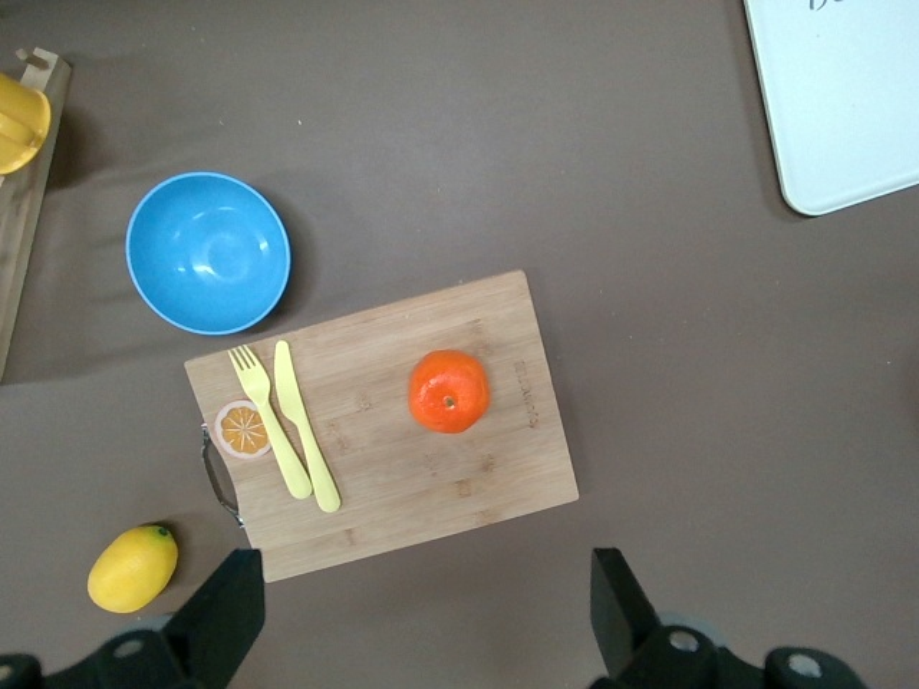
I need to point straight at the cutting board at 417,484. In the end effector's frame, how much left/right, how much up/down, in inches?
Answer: 1.4 in left / 4.0 in down
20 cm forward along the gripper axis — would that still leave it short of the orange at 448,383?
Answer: yes
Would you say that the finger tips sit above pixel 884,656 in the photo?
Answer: yes
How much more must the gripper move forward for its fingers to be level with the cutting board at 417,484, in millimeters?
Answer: 375 mm
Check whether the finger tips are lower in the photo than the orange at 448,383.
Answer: yes
